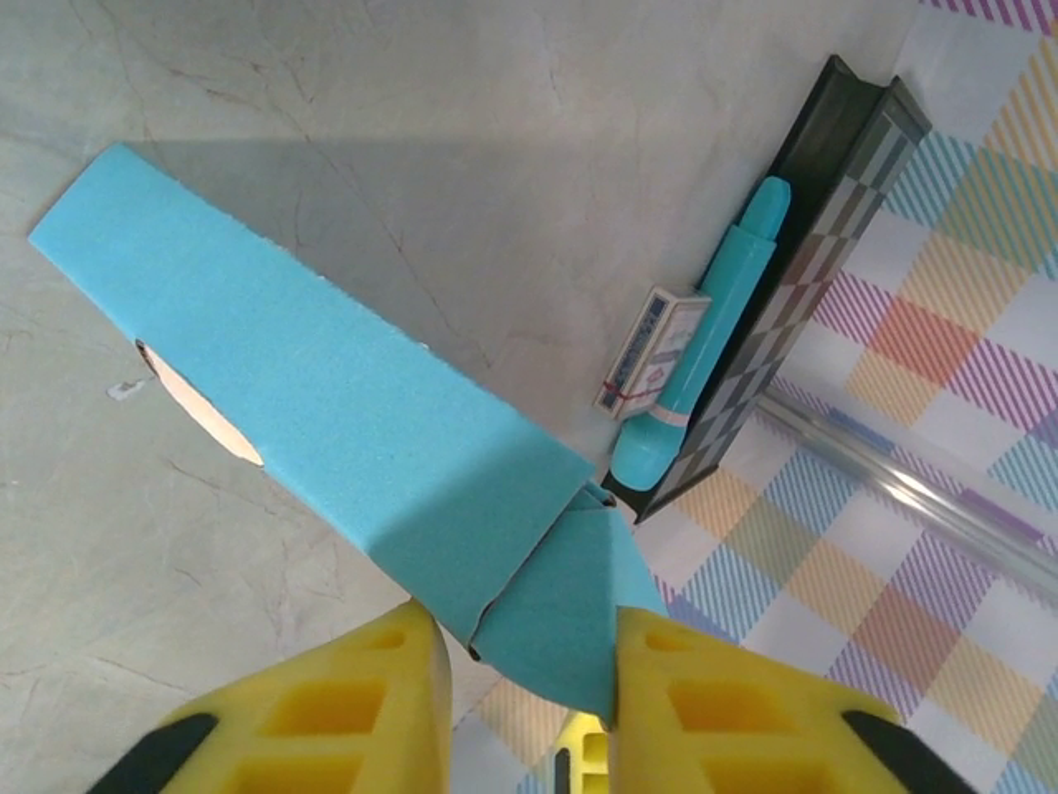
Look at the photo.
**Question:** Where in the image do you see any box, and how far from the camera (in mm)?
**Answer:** (331, 430), 95 millimeters

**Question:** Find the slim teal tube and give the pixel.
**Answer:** (728, 315)

